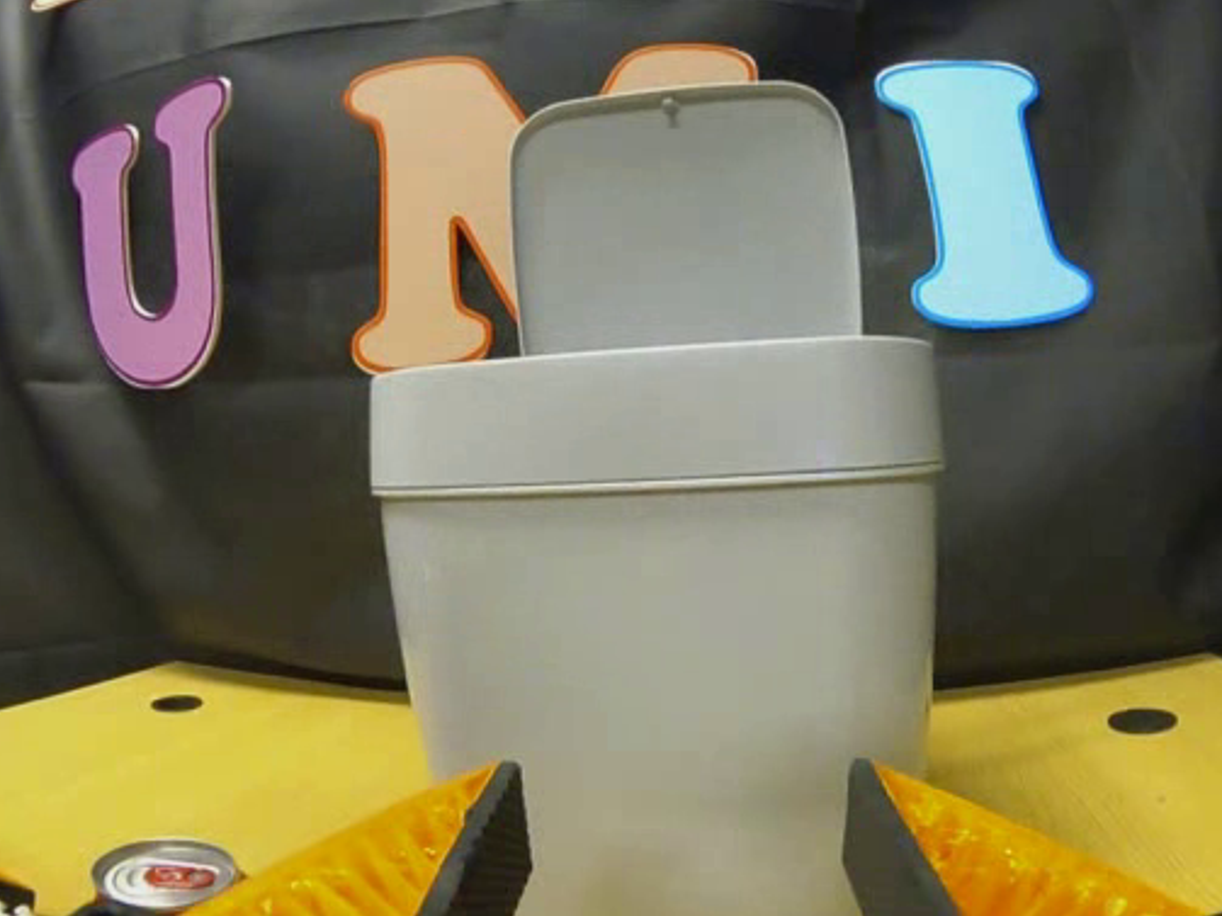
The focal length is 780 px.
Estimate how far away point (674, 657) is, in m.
0.23
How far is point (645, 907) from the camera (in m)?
0.25
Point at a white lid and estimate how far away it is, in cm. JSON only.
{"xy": [715, 411], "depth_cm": 22.7}
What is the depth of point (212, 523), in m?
0.65
